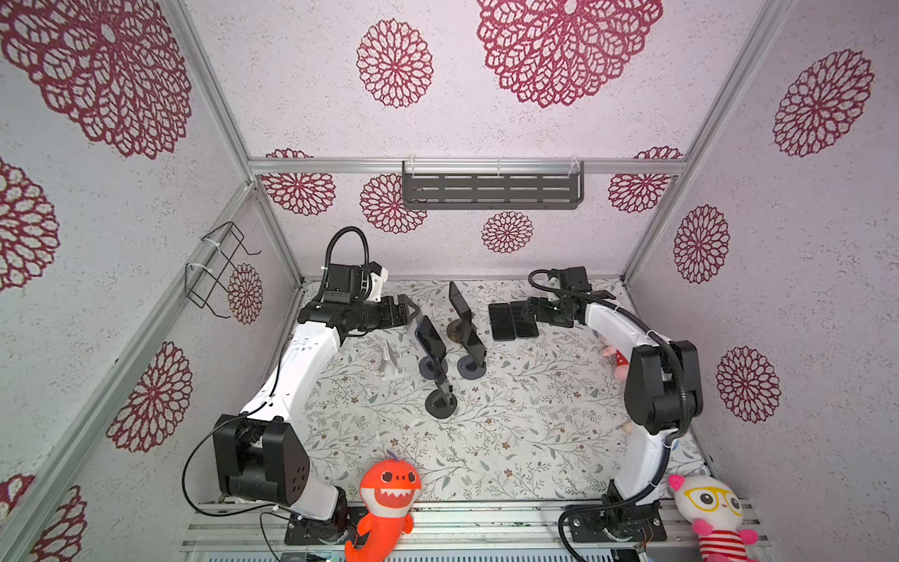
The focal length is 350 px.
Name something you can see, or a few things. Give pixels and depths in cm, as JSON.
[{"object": "teal green phone", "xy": [502, 326], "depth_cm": 110.0}, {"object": "grey stand front", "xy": [439, 403], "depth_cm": 90.3}]
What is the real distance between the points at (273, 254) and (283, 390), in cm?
81.3
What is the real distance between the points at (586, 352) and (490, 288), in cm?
37.8
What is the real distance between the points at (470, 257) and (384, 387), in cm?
54.0
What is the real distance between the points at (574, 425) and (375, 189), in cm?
85.7
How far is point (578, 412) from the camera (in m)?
0.925
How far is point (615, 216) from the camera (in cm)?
110.5
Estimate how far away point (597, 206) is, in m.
1.078
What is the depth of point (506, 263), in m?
1.268
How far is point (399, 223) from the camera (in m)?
1.115
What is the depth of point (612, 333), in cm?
64.1
